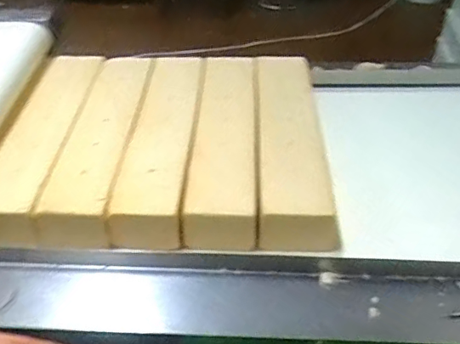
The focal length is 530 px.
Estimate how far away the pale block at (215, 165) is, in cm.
69.7
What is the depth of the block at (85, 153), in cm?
70.0
